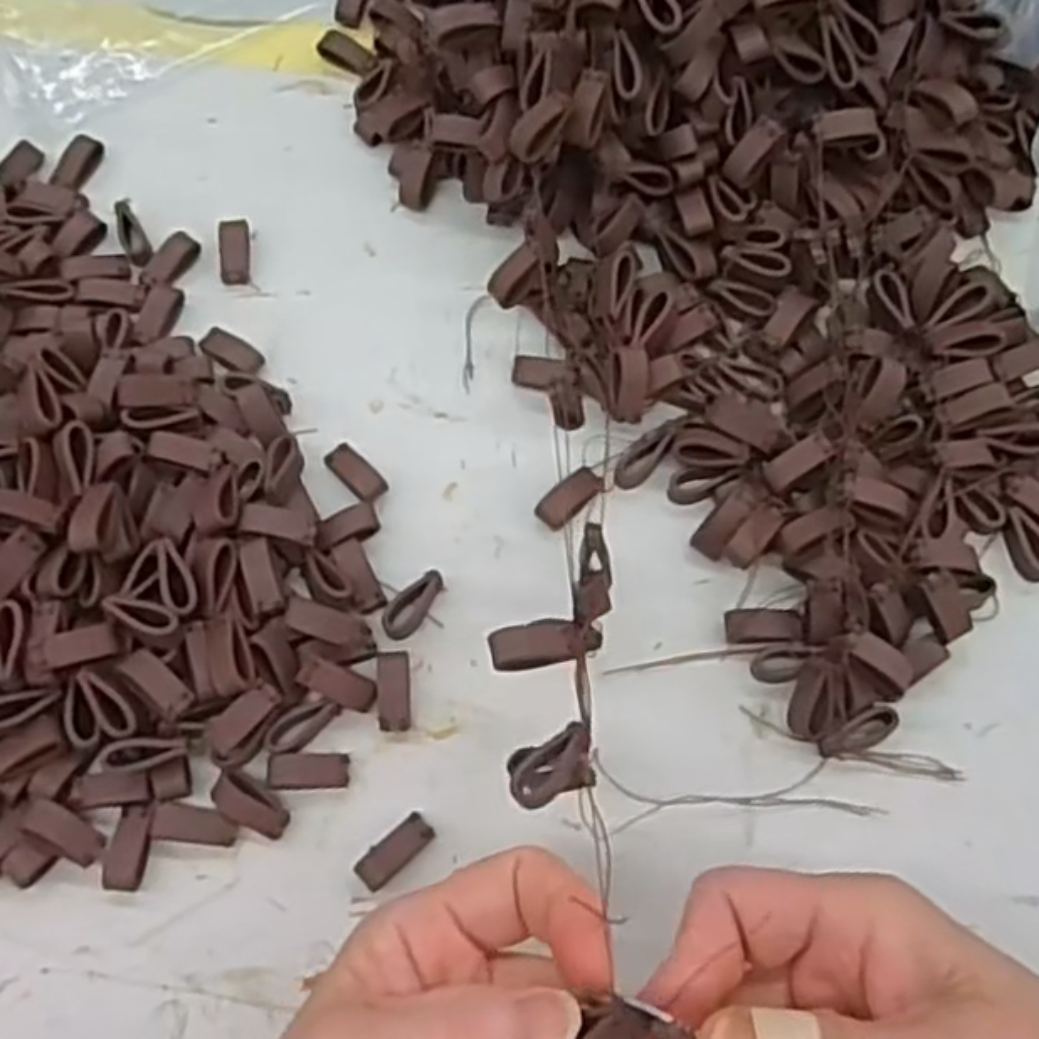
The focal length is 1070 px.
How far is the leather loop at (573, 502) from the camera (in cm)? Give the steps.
Opposite edges: (542, 522), (595, 473)
Physical size: about 2.3 cm
Size in the image = sqrt((595 - 542)^2 + (522 - 473)^2) = 72 px
Depth = focal length * physical size / size in the image = 1070 * 2.3 / 72 = 34.2 cm
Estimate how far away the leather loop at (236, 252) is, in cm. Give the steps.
Opposite edges: (233, 219), (235, 285)
Physical size: about 2.3 cm
Size in the image = sqrt((235 - 233)^2 + (285 - 219)^2) = 66 px
Depth = focal length * physical size / size in the image = 1070 * 2.3 / 66 = 37.3 cm
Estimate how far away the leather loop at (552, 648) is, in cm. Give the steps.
Opposite edges: (490, 654), (600, 631)
Physical size: about 2.9 cm
Size in the image = sqrt((600 - 490)^2 + (654 - 631)^2) = 112 px
Depth = focal length * physical size / size in the image = 1070 * 2.9 / 112 = 27.7 cm
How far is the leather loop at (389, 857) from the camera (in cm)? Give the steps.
Opposite edges: (361, 882), (428, 822)
Physical size: about 2.5 cm
Size in the image = sqrt((428 - 361)^2 + (882 - 822)^2) = 90 px
Depth = focal length * physical size / size in the image = 1070 * 2.5 / 90 = 29.7 cm
